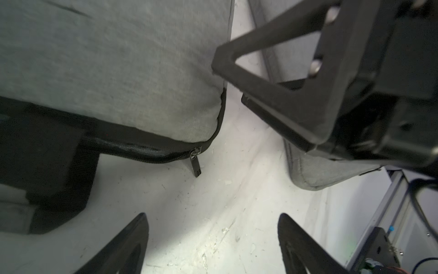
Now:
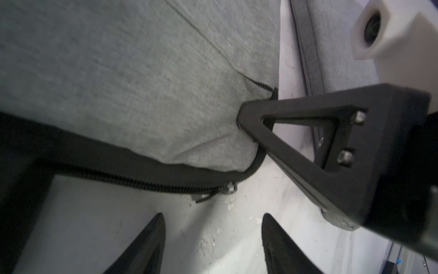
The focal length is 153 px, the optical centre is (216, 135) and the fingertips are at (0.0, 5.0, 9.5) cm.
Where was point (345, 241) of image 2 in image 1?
[319, 204]
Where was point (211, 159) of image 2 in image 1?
[184, 134]
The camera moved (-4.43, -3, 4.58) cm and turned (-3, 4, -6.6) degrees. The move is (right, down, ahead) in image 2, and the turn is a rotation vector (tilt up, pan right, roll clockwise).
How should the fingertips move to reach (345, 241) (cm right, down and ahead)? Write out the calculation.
In image 1: (319, 204)
Lens distortion: small
Without the rotation = (319, 204) rotated by (3, -4, 6.6) degrees = (295, 202)
Disparity in x = 295 - 345 = -50 px
Pixels from centre = 295 - 216 = 79 px
Depth = (focal length · move right - pixels from centre · move ahead) / disparity = (153 · (-4.43) - 79 · 4.58) / (-50) = (-677.79 - 361.82) / (-50) = -1039.61 / (-50) = 20.8 cm
Right of the camera ≈ 17.5 cm
Down from the camera ≈ 13.5 cm
From the fingertips = (right, down, depth) - fingertips = (17.5, 13.5, 20.8) - (0.0, 5.0, 9.5) = (17.5, 8.5, 11.3) cm
Between the fingers? no
